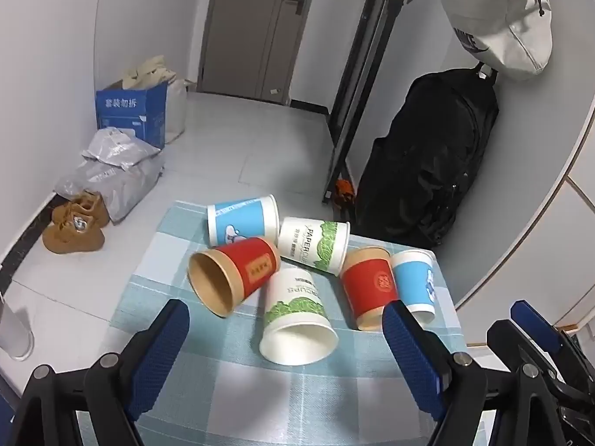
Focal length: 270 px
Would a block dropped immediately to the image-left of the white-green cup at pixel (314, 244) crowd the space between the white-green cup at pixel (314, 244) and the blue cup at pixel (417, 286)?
no
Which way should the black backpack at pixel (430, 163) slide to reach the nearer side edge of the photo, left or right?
right
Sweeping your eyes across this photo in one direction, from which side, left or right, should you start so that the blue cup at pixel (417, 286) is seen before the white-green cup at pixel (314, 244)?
right
